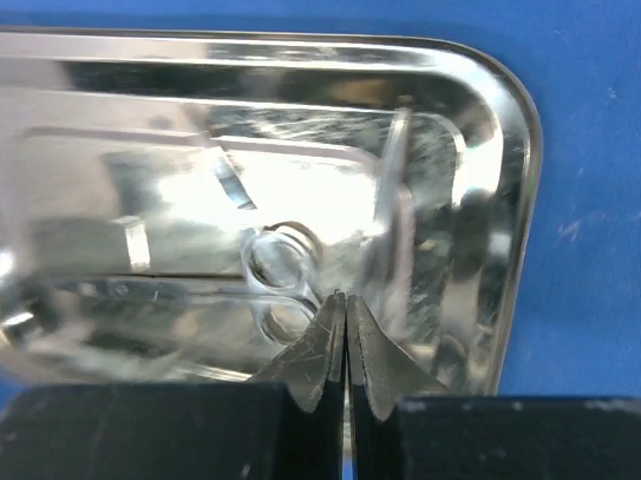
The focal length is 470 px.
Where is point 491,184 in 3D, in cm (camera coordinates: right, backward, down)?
(5.4, -14.5, -1.8)

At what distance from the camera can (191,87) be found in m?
0.165

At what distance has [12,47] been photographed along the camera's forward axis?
178 mm

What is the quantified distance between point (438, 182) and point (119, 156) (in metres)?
0.122

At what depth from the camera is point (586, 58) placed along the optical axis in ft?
0.410

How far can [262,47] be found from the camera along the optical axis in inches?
5.87

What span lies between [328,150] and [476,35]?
0.188 feet

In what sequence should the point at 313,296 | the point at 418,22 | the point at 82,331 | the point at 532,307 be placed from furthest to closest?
the point at 82,331
the point at 313,296
the point at 532,307
the point at 418,22

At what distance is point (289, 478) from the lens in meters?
0.042

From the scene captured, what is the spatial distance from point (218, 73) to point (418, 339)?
0.118 metres

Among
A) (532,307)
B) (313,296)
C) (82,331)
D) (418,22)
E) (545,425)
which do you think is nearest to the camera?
(545,425)

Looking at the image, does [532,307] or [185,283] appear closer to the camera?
[532,307]

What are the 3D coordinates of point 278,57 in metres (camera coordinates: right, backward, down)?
(-0.013, -0.149, -0.058)

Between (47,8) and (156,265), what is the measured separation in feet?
0.329

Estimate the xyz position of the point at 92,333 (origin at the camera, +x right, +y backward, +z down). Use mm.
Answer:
(-108, -225, 44)

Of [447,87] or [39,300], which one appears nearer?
[447,87]

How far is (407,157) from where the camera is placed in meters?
0.151

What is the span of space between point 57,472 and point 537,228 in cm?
14.6

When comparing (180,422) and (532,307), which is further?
(532,307)

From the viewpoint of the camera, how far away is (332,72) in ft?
0.479

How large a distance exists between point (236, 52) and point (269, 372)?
110mm

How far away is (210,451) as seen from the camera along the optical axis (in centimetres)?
3.1

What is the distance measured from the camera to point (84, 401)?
3.4cm
